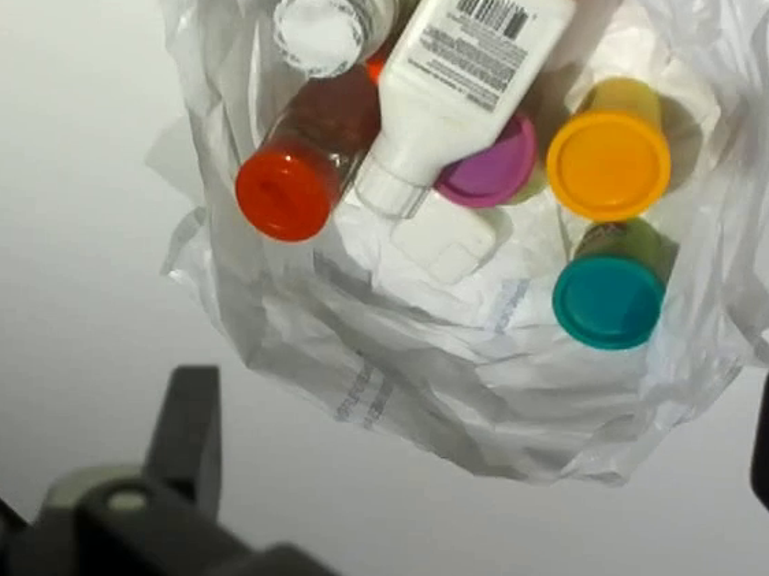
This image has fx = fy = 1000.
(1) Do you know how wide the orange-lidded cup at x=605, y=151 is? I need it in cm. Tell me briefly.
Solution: To fit around the orange-lidded cup at x=605, y=151, the fingers should spread 4.9 cm.
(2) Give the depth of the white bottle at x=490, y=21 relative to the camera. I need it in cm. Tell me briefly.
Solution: The depth of the white bottle at x=490, y=21 is 40.5 cm.
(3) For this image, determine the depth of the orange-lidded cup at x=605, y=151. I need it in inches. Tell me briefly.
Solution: Along the camera's viewing axis, the orange-lidded cup at x=605, y=151 is 16.9 in out.
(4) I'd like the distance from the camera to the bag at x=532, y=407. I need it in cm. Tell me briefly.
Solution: Relative to the camera, the bag at x=532, y=407 sits at a depth of 54.5 cm.
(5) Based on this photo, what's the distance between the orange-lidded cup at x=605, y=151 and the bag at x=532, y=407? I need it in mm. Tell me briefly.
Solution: Straight-line distance, the orange-lidded cup at x=605, y=151 to the bag at x=532, y=407: 171 mm.
